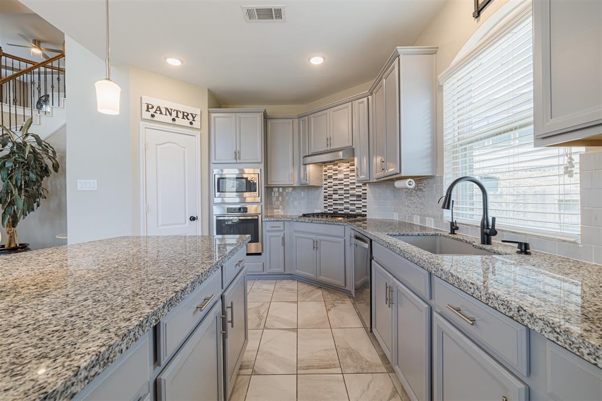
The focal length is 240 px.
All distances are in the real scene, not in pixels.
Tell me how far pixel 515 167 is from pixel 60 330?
2.01m

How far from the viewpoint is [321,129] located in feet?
11.4

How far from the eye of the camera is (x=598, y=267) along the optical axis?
37.9 inches

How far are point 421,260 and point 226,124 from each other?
10.6 ft

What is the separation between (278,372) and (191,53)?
10.2ft

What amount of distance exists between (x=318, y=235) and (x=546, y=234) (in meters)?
2.21

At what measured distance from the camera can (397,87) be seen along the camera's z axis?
210 centimetres

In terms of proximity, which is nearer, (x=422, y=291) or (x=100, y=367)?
(x=100, y=367)

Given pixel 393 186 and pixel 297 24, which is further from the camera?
pixel 393 186

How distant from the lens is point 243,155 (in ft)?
11.6

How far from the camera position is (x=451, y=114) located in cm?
196

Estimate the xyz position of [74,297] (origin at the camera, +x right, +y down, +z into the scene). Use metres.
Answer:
(-0.62, 0.27, 0.67)

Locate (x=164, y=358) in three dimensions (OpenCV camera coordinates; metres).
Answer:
(-0.39, 0.45, 0.69)

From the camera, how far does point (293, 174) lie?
12.2 ft

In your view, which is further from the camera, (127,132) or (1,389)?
(127,132)

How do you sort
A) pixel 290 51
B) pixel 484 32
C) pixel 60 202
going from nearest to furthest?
1. pixel 484 32
2. pixel 290 51
3. pixel 60 202

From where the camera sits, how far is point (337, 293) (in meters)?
2.98

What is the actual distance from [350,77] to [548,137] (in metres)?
2.71

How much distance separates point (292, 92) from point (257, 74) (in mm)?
675

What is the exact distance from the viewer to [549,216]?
1216 mm

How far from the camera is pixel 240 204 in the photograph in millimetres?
3502

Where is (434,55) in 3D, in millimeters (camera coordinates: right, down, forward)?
(1139, -1234, 2076)

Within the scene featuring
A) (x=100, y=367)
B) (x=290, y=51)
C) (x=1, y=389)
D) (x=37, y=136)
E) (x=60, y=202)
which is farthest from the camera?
(x=60, y=202)
